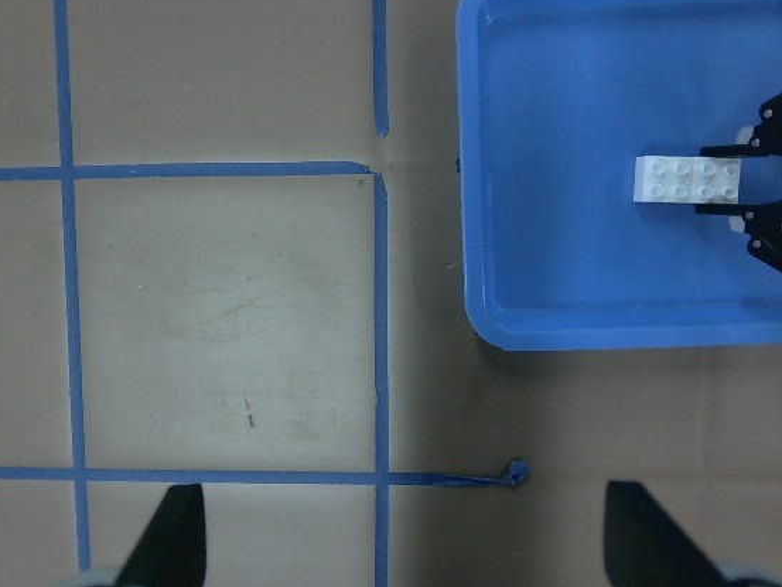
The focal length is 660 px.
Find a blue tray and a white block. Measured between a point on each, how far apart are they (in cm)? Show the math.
Blue tray: at (597, 64), depth ≈ 47.0 cm
White block: at (666, 180), depth ≈ 45.7 cm
Difference in the image plane ≈ 9.5 cm
Depth difference = 47.0 − 45.7 = 1.3 cm
Straight-line distance = √(difference in the image plane² + depth difference²) = √(9.5² + 1.3²) = 9.6 cm
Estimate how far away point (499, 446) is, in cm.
49.9
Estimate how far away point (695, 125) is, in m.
0.47
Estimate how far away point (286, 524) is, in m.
0.52
